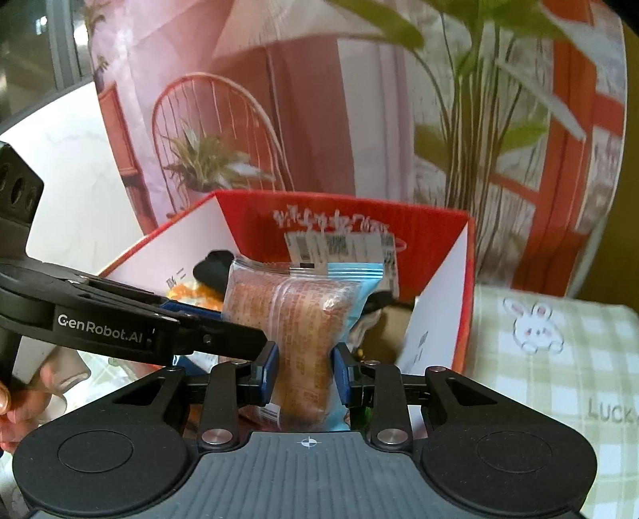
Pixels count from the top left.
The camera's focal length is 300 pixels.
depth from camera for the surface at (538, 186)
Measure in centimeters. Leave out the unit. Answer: 30.3
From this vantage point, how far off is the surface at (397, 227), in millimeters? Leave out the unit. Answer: 281
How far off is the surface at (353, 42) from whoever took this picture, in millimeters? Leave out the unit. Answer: 303
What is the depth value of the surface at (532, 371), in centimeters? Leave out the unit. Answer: 23.6
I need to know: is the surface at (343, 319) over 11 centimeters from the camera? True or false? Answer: true
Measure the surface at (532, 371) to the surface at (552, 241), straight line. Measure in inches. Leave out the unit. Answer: 8.4
